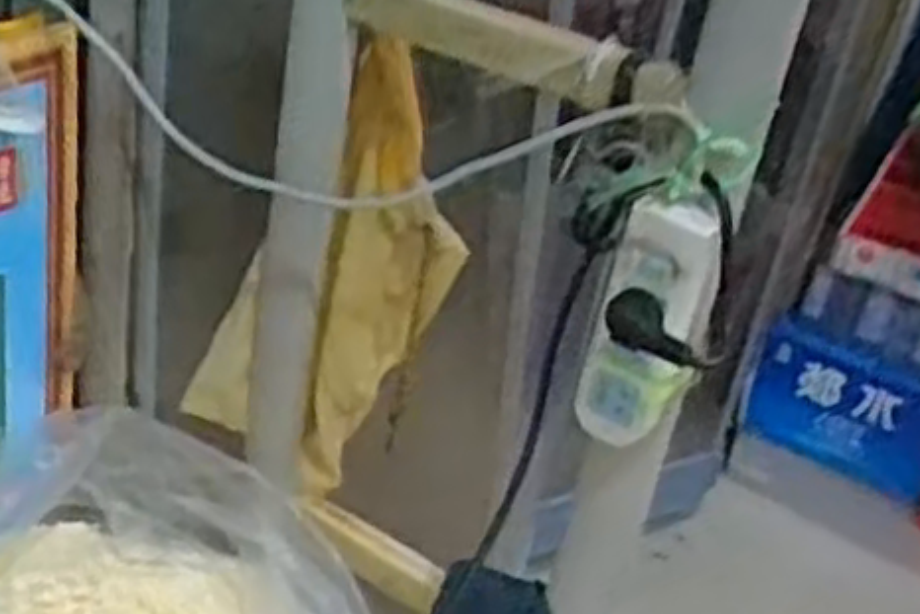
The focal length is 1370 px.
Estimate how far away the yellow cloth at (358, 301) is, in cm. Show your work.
Endpoints: (412, 49), (214, 426)
Physical size ~ 35.1 cm
Size in the image = sqrt((412 - 214)**2 + (426 - 49)**2) = 426 px
Distance = focal length * physical size / size in the image = 1370 * 35.1 / 426 = 112.9 cm
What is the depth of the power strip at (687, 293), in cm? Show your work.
Endpoints: (683, 202), (619, 448)
Physical size ~ 16.4 cm
Size in the image = sqrt((683 - 619)**2 + (448 - 202)**2) = 254 px
Distance = focal length * physical size / size in the image = 1370 * 16.4 / 254 = 88.5 cm
